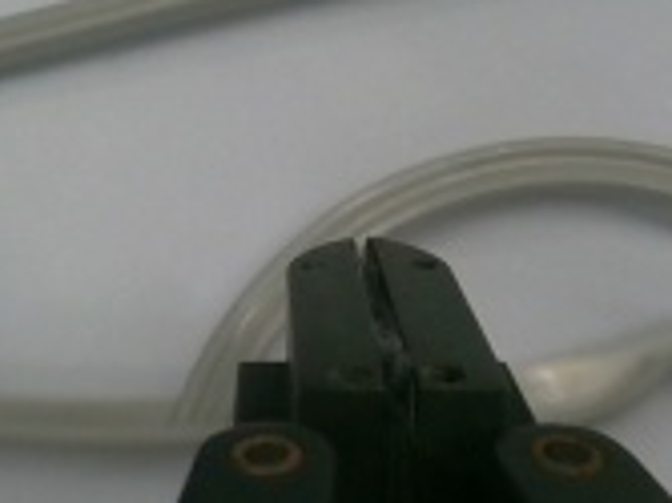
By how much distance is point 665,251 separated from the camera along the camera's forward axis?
16.2cm

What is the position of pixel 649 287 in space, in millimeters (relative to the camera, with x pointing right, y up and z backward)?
(56, -7, -160)

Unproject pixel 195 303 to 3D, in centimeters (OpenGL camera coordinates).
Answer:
(-2.6, -1.0, -16.0)

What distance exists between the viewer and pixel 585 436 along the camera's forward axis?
0.08 meters

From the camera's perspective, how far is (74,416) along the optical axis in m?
0.15

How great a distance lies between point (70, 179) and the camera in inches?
6.63

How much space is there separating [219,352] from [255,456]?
0.265 feet

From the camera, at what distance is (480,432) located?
8.2cm

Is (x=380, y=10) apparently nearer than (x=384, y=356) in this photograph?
No

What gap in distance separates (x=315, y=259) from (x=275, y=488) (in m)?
0.06

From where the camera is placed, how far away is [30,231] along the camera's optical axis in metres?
0.17

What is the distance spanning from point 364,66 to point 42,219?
0.229 feet

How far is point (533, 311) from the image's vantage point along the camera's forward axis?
0.521 feet

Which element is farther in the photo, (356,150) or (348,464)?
(356,150)

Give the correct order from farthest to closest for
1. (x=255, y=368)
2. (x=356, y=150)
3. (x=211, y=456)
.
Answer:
(x=356, y=150) > (x=255, y=368) > (x=211, y=456)

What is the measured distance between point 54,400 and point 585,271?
3.89 inches

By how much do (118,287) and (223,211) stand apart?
0.02m

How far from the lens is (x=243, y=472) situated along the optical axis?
0.236 feet

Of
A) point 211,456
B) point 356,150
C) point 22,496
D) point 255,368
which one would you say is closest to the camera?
point 211,456

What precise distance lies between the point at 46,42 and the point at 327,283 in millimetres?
99

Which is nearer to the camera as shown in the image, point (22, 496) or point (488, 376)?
point (488, 376)

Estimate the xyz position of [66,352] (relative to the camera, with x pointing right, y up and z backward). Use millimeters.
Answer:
(-50, -18, -158)

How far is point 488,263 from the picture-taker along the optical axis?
16.2 cm
